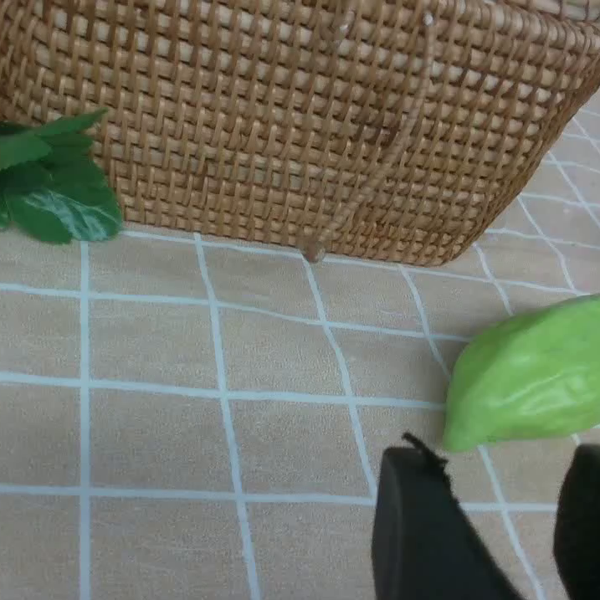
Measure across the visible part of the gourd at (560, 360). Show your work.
Actual span: about 4.6 cm
Edges: (547, 308), (578, 432)
Apparent span = sqrt((578 - 547)^2 + (432 - 308)^2) = 128 px
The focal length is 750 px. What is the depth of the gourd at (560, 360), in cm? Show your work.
Distance from the camera = focal length * actual span / apparent span = 750 * 4.6 / 128 = 27.0 cm
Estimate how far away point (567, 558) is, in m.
0.111
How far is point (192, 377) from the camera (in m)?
0.261
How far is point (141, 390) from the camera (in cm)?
25.1
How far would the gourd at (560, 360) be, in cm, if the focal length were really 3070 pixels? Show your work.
Distance from the camera = focal length * actual span / apparent span = 3070 * 4.6 / 128 = 110.3 cm
